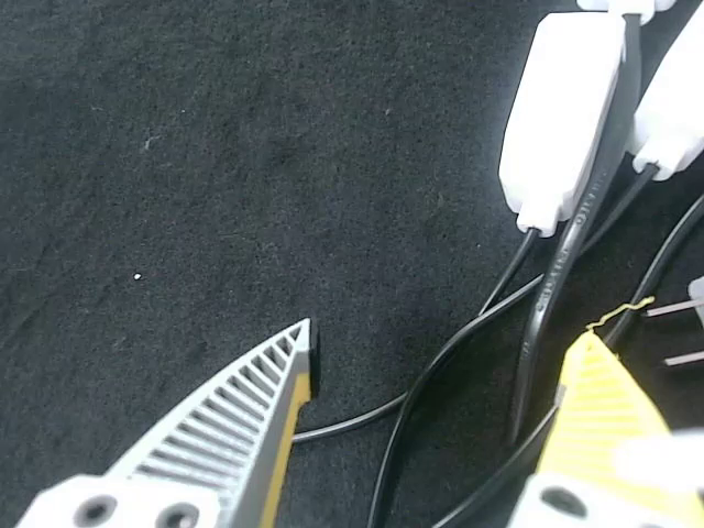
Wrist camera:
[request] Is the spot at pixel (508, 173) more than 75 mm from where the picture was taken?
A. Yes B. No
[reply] A
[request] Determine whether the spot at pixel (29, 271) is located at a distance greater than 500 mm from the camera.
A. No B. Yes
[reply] A
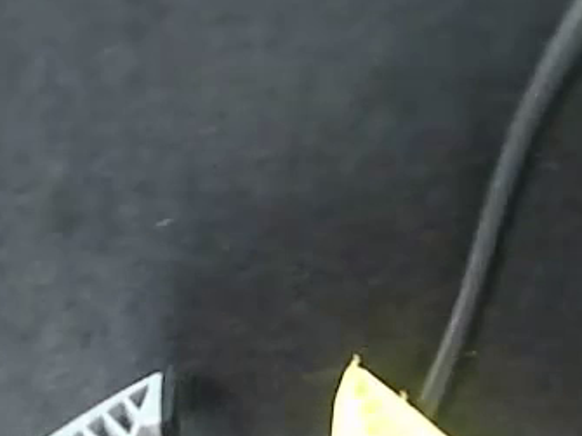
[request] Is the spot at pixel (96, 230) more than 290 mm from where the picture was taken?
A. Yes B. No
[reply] B
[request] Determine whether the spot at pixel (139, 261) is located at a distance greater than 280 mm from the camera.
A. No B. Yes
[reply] A
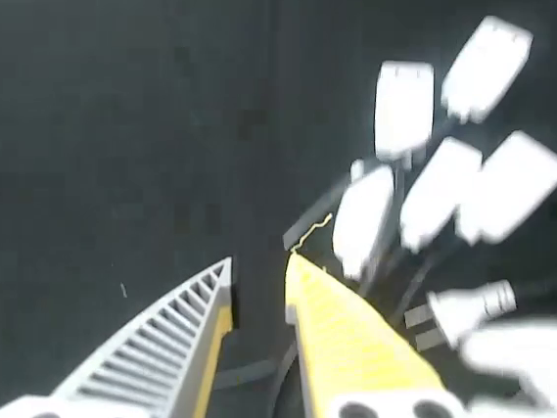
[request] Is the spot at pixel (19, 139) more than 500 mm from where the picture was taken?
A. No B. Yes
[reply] A
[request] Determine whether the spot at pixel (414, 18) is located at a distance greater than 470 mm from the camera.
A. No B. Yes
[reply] A
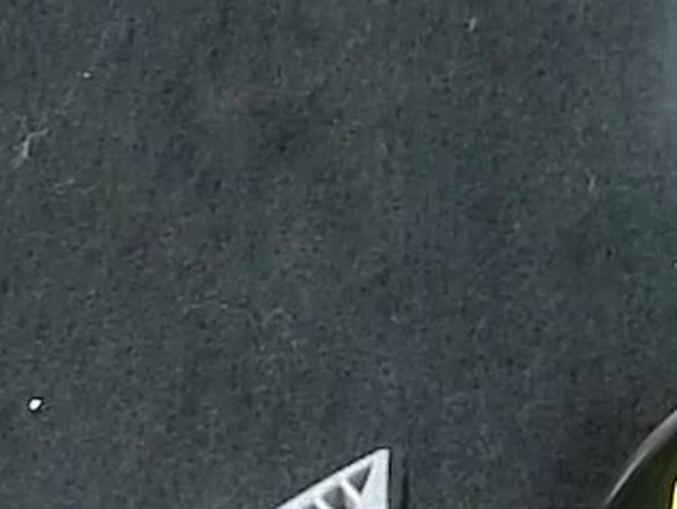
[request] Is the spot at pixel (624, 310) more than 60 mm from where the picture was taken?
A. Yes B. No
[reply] A
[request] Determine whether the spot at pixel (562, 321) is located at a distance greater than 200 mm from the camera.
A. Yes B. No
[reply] B
